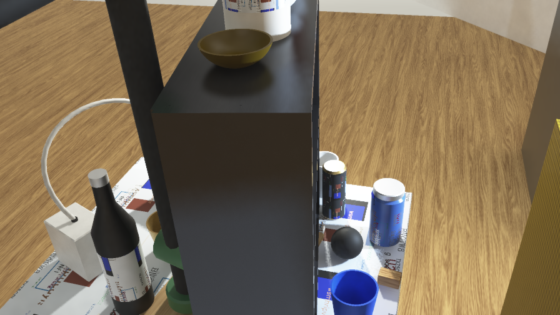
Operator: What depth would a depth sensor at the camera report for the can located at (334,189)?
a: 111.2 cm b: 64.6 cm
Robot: a
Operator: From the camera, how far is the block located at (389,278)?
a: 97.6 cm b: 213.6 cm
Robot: a
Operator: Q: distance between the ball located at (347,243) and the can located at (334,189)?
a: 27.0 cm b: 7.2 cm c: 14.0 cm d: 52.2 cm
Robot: c
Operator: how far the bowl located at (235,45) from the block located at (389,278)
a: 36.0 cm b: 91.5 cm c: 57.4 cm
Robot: c
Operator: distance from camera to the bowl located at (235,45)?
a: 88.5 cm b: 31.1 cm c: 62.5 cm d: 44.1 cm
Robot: c
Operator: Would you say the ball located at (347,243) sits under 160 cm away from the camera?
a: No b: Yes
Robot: b
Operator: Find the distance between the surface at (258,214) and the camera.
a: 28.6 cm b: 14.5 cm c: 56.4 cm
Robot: c
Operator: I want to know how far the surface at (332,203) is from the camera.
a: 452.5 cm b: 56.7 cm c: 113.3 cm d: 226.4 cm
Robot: c
